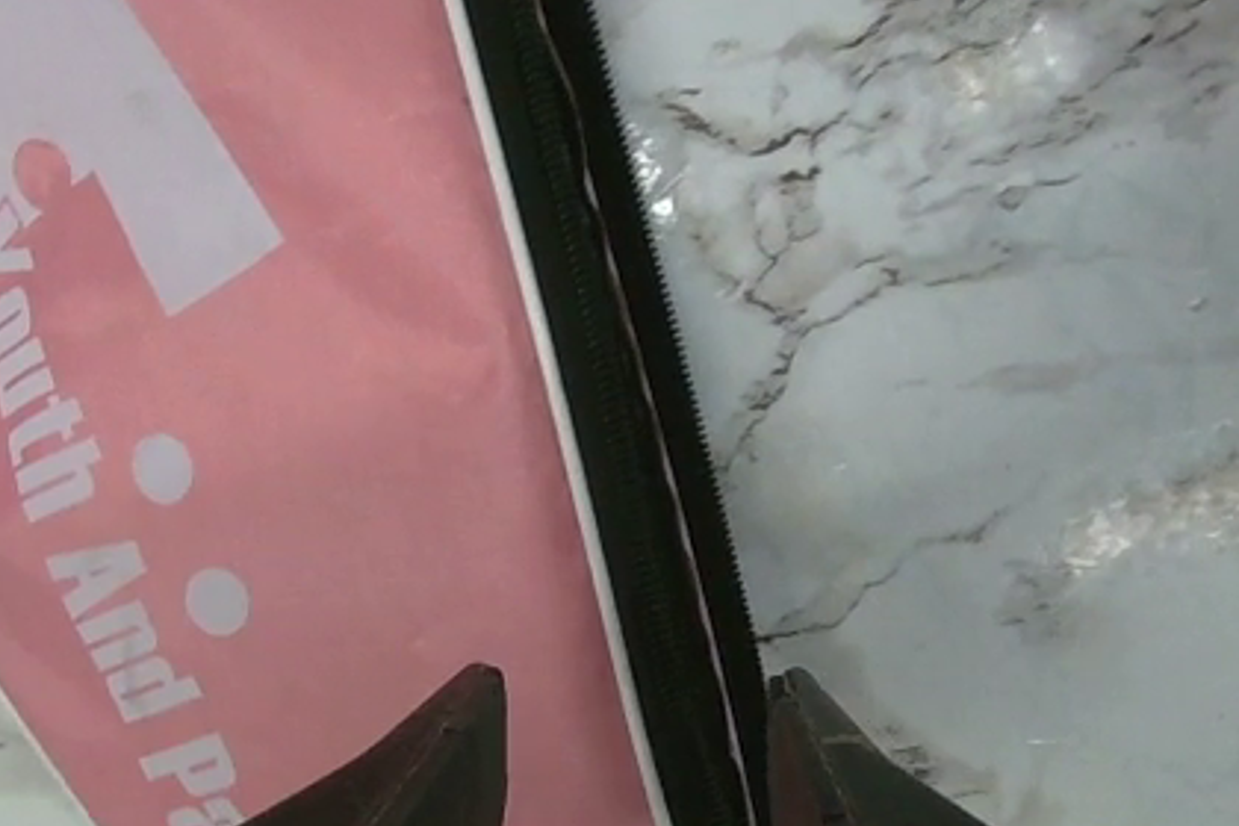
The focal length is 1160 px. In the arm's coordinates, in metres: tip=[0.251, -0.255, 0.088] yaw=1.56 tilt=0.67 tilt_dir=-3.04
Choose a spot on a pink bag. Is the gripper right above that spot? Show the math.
Pink bag: pixel (196, 269)
Spot straight below the gripper: (668, 614)
Error right in the picture ~ -0.078 m
Error up in the picture ~ 0.055 m
Picture right, in the arm's axes = (cos(yaw), sin(yaw)) = (cos(1.56), sin(1.56)) = (0.011, 1.000)
Picture up, in the arm's axes = (-sin(yaw), cos(yaw)) = (-1.000, 0.011)
Move = error right * picture right + error up * picture up = -0.078 * (0.011, 1.000) + 0.055 * (-1.000, 0.011) = (-0.056, -0.077) m
Goal = tip + move = (0.251, -0.255) + (-0.056, -0.077) = (0.195, -0.332) m
Length of the move = sqrt((-0.056)**2 + (-0.077)**2) = 0.095 m
Lined up (within 0.02 m)? 0.095 >= 0.02, so no
